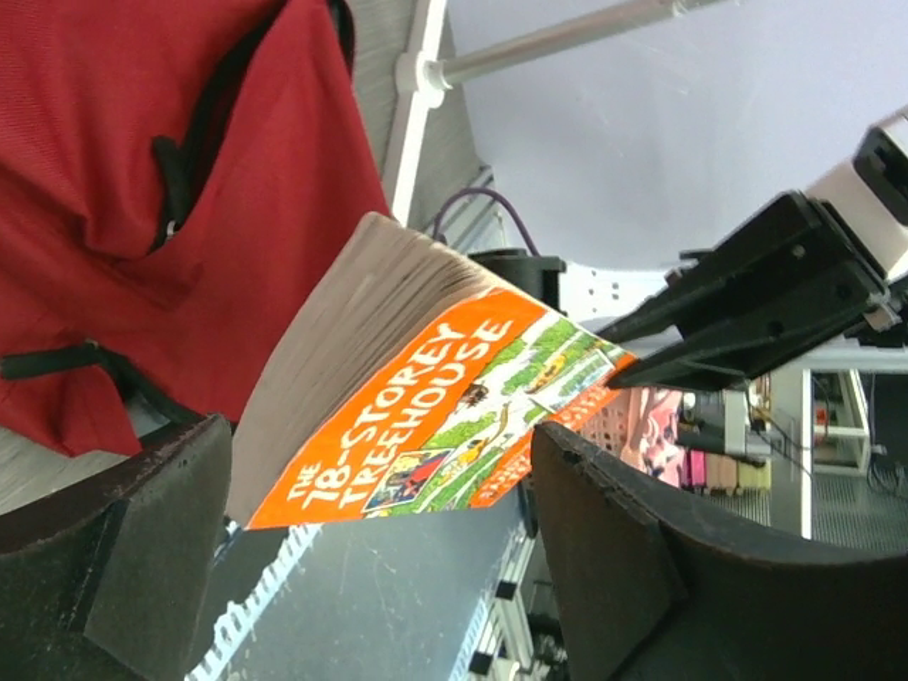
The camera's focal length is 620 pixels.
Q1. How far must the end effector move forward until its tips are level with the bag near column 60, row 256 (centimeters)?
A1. The forward offset of the bag from the gripper's fingertips along the approach axis is 11.1 cm.

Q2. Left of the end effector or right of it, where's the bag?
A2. From the hand's current position, the bag is to the left.

